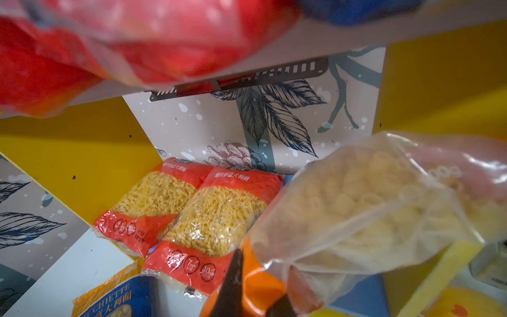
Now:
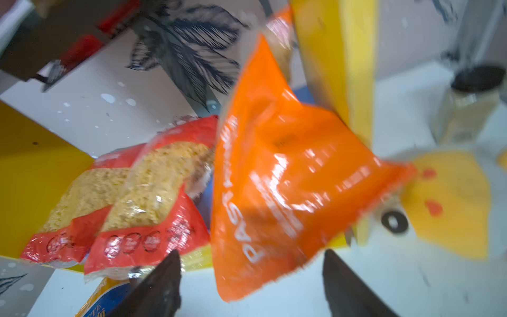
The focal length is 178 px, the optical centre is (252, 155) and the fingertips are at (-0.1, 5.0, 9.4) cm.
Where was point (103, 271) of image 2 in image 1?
[157, 272]
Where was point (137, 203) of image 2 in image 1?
[200, 228]
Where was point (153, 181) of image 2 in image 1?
[216, 214]
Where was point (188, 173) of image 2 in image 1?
[246, 222]
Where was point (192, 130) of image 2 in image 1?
[259, 185]
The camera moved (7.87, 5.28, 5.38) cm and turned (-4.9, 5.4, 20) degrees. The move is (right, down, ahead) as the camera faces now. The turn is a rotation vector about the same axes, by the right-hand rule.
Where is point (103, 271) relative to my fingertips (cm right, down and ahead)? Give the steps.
In image 1: (157, 272)
Lens distortion: small
Without the rotation = (157, 272) rotated by (4.9, -5.4, -20) degrees = (185, 283)
Disparity in x = 185 − 103 = 82 px
Pixels from centre = 185 − 252 = -67 px
Depth = (focal length × move right − pixels from centre × move ahead) / disparity = (178 × 7.87 − (-67) × 5.38) / 82 = (1400.86 − (-360.46)) / 82 = 1761.32 / 82 = 21.5 cm
Right of the camera ≈ -18.0 cm
Down from the camera ≈ 13.1 cm
Offset = (right, down, depth) − fingertips = (-18.0, 13.1, 21.5) − (-0.1, 5.0, 9.4) = (-17.9, 8.1, 12.1) cm
Would the fingertips close on that exact spot? no
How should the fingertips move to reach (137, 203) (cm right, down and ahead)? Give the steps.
In image 1: (200, 228)
Lens distortion: small
Without the rotation = (200, 228) rotated by (4.9, -5.4, -20) degrees = (209, 229)
Disparity in x = 209 − 137 = 72 px
Pixels from centre = 209 − 252 = -43 px
Depth = (focal length × move right − pixels from centre × move ahead) / disparity = (178 × 7.87 − (-43) × 5.38) / 72 = (1400.86 − (-231.34)) / 72 = 1632.2 / 72 = 22.7 cm
Right of the camera ≈ -14.7 cm
Down from the camera ≈ 5.7 cm
Offset = (right, down, depth) − fingertips = (-14.7, 5.7, 22.7) − (-0.1, 5.0, 9.4) = (-14.6, 0.7, 13.3) cm
Would the fingertips close on that exact spot? no
